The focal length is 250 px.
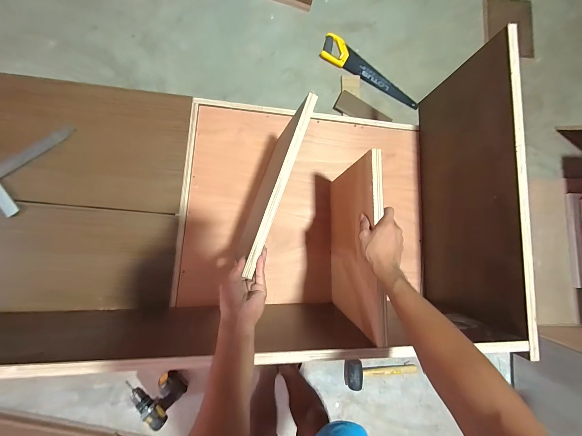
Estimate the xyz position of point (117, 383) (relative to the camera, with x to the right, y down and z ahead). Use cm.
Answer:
(-73.5, 70.3, 104.5)

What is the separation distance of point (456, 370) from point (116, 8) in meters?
1.769

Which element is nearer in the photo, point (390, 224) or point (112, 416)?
point (390, 224)

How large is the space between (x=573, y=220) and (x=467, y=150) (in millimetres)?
1262

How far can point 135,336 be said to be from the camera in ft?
2.643

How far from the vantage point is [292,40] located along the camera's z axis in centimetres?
121.6

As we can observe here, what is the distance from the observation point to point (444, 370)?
0.974 feet

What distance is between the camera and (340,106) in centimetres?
124.0

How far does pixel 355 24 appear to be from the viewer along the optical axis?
1229mm

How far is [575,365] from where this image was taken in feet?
3.267

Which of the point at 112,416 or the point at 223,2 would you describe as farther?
the point at 223,2

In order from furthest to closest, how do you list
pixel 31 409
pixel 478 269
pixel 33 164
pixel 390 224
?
1. pixel 31 409
2. pixel 33 164
3. pixel 478 269
4. pixel 390 224

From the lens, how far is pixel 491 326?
58.8 cm

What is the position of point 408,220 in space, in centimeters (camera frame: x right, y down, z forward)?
(41.7, 1.0, 87.3)

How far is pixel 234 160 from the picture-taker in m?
0.826

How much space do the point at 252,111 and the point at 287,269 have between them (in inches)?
21.75

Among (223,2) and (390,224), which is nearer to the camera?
(390,224)

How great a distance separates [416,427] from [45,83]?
79.90 inches

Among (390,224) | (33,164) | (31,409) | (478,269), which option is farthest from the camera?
(31,409)

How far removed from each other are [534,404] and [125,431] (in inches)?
73.09

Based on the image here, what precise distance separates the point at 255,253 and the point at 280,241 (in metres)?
0.326

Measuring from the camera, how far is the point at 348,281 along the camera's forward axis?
2.132 feet

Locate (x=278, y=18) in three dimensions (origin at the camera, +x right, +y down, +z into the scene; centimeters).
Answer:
(-6.1, -98.8, 121.9)
